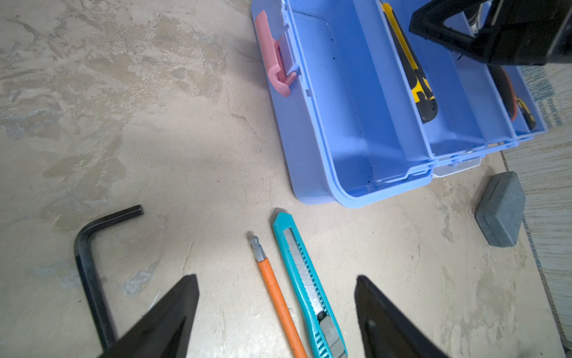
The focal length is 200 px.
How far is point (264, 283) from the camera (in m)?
0.189
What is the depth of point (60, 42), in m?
0.168
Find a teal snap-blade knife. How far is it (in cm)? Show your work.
Position in the image: (322, 328)
Edge pixels: (294, 291), (320, 283)
Apparent size = √((320 - 294)² + (291 - 283)²) = 27 px
Actual size ≈ 2.7 cm
Distance from the camera = focal length × actual size / apparent size = 200 × 2.7 / 27 = 20.0 cm
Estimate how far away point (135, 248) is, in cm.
15.6
